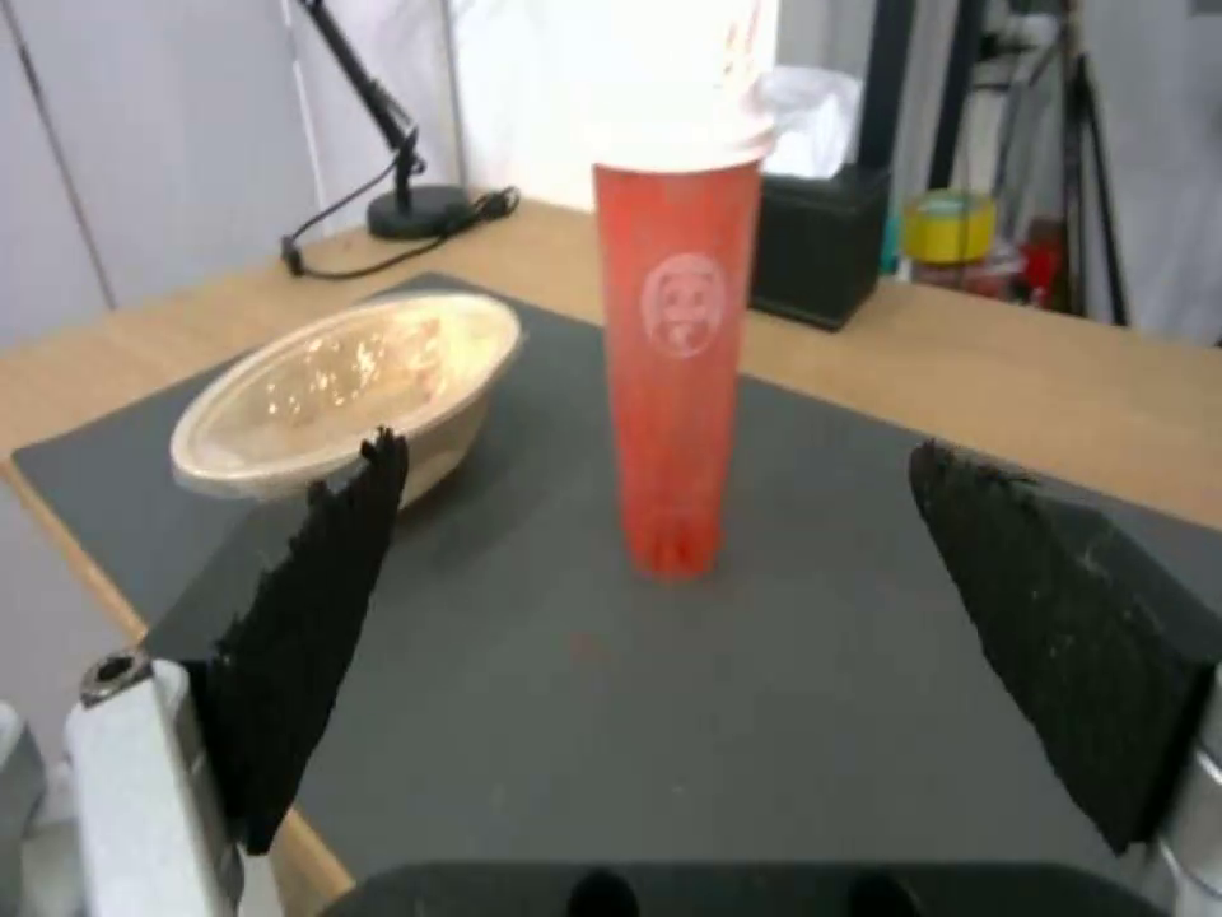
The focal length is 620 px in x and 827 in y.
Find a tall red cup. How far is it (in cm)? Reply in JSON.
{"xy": [675, 383], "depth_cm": 28.8}
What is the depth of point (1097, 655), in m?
0.081
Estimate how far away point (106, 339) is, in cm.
56.6
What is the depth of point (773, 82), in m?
0.579
